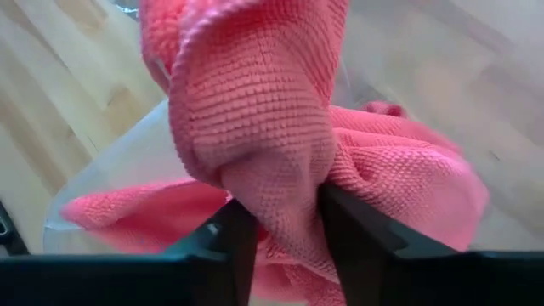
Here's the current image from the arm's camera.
1. Relative to my fingertips, how far to the side is the pink towel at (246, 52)?
1.7 centimetres left
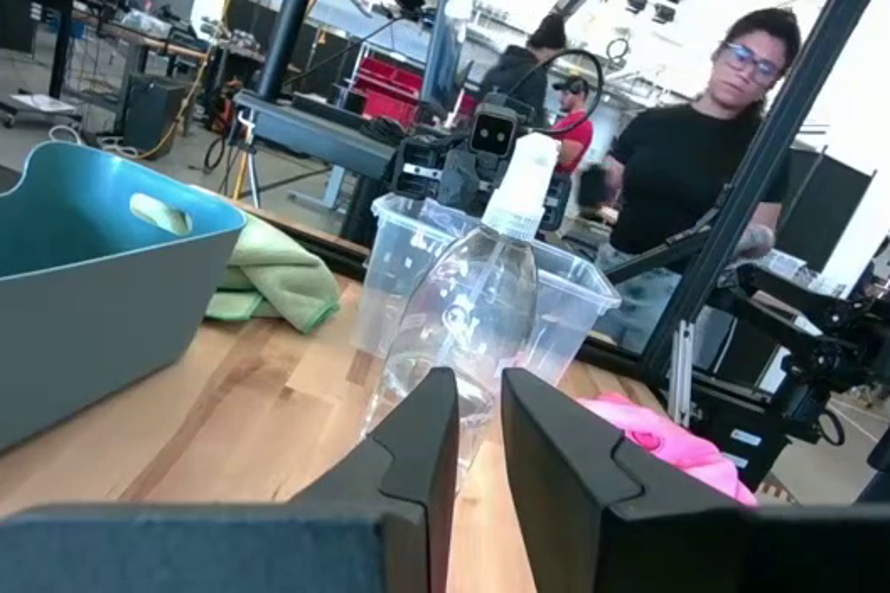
2. Relative to my fingertips, how far to the side is the teal basket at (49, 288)?
18.6 centimetres left
